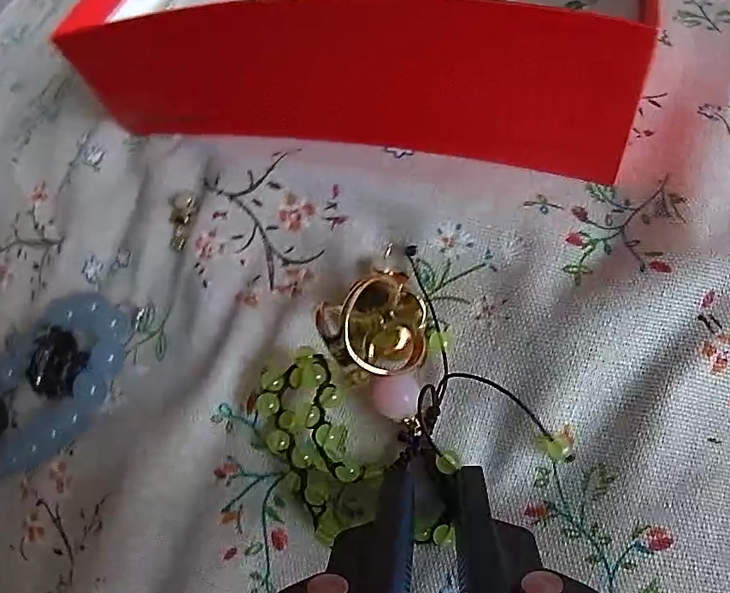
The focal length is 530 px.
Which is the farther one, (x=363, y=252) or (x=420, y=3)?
(x=363, y=252)

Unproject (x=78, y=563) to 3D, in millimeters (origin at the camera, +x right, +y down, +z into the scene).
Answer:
(-87, 74, 124)

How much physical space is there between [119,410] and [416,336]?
0.299 feet

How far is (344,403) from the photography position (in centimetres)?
12.7

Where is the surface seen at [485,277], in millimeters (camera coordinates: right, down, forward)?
(30, -5, 128)

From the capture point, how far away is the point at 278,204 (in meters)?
0.152

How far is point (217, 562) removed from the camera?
116mm

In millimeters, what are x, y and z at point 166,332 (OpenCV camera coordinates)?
(-59, 10, 149)

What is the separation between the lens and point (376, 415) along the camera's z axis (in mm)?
123

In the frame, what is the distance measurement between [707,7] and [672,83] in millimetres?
52

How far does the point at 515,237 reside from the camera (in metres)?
0.130

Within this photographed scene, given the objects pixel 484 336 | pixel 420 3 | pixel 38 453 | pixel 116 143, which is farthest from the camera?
pixel 116 143

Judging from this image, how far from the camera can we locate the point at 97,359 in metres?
0.153

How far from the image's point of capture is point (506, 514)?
0.348ft

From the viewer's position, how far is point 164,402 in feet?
0.457

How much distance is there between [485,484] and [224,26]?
5.13 inches

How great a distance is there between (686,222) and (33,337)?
208 millimetres

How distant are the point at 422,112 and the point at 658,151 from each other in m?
0.068

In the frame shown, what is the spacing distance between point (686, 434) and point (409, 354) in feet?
0.224

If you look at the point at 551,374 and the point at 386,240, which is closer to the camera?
the point at 551,374

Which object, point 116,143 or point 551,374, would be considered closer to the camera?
point 551,374

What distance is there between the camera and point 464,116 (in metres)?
0.128

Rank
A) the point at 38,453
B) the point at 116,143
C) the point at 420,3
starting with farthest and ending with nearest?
the point at 116,143
the point at 38,453
the point at 420,3
